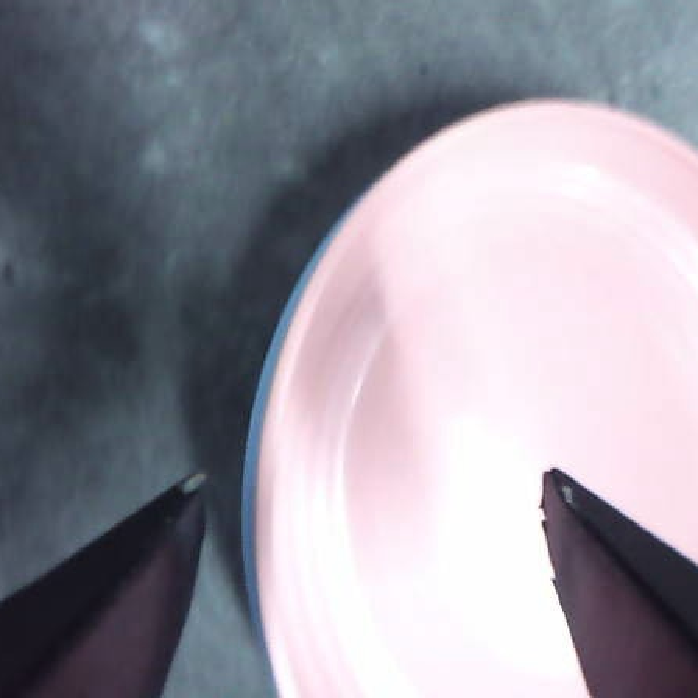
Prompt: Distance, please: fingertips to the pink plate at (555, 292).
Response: About 0.109 metres

